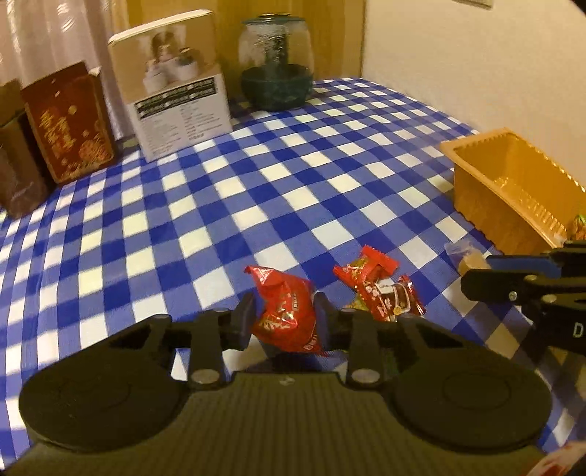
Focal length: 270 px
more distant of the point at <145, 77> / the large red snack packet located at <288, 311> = point at <145, 77>
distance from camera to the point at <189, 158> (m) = 0.332
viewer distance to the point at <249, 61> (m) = 0.364
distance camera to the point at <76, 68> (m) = 0.221
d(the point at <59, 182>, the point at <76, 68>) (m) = 0.172
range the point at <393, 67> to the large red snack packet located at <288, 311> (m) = 0.599
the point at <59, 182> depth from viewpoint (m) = 0.301
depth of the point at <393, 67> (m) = 0.500
